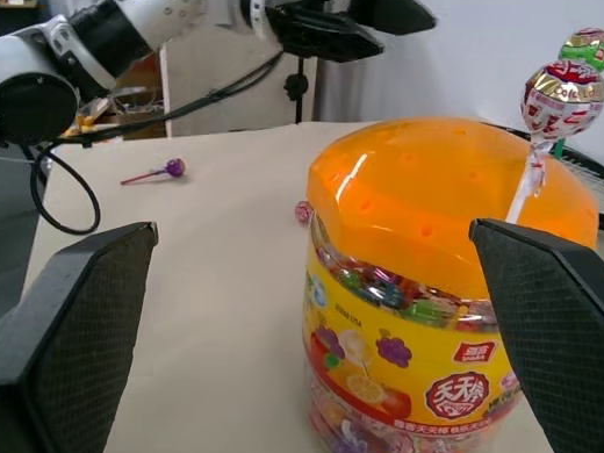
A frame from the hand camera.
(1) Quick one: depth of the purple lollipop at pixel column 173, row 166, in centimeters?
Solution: 59.5 centimeters
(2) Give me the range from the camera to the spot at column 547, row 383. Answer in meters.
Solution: 0.075 meters
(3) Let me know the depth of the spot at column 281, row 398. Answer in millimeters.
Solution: 348 millimeters
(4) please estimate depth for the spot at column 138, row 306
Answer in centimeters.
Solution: 9.0 centimeters
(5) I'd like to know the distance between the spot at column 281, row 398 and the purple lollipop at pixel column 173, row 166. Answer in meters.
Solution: 0.359 meters
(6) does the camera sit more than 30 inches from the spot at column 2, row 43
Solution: No
